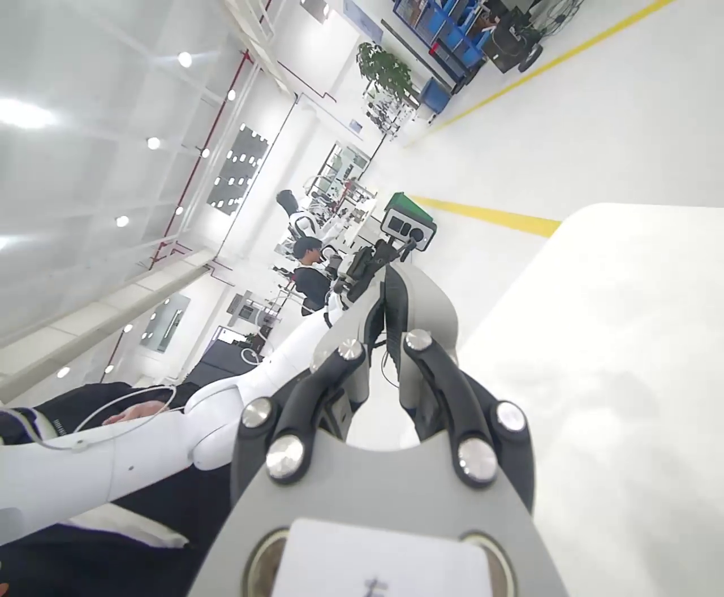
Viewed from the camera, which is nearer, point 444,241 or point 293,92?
point 444,241

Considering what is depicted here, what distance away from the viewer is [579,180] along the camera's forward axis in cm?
135.8

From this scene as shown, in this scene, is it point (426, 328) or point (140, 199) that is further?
point (140, 199)

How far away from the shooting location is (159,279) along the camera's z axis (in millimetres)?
6171

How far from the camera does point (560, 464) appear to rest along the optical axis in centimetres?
29.8

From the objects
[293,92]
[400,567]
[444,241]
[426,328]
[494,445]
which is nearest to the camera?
[400,567]

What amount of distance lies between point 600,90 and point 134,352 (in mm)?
9588

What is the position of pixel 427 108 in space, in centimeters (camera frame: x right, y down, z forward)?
(86.3, -337.4, 497.4)

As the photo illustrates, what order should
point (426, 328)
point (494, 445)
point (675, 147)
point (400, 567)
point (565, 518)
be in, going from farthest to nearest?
point (675, 147), point (565, 518), point (426, 328), point (494, 445), point (400, 567)

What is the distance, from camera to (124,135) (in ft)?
14.475

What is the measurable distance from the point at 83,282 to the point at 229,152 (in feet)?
13.705

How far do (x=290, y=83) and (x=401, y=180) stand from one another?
4.312m

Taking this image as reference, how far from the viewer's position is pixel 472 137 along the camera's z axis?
9.817 feet

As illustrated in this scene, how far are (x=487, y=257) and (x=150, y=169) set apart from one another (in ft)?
22.668

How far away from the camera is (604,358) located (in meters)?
0.313

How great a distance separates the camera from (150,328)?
6.458 metres

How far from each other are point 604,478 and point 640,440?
0.176ft

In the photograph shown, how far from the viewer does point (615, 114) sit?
1.379 meters

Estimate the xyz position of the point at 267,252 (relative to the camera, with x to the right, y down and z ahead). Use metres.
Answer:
(-3.271, -0.759, 7.097)

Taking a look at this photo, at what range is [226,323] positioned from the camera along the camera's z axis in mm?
6923

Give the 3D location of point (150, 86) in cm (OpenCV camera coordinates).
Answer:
(-410.2, -339.3, 442.6)

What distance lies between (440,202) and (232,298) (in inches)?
255.06

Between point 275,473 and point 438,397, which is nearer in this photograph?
point 275,473
